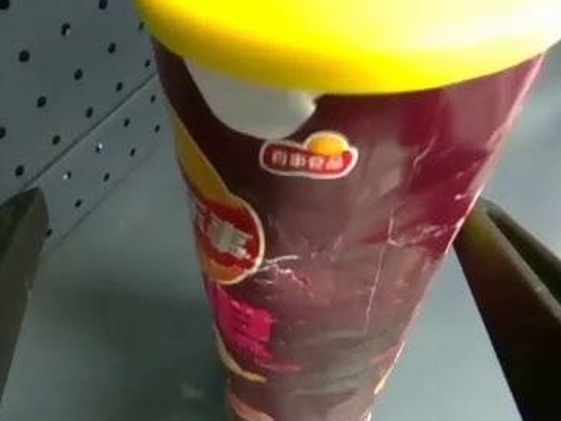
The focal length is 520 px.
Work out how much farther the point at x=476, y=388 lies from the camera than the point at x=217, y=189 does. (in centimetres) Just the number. 15.6
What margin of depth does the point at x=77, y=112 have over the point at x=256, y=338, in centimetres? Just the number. 12.8
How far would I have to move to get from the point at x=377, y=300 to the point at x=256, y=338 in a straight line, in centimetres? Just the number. 3.4
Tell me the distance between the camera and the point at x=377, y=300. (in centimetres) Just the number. 11.6
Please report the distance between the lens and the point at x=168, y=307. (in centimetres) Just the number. 26.7
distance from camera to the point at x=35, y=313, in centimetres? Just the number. 25.9
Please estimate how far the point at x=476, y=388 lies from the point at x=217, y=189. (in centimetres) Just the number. 20.5
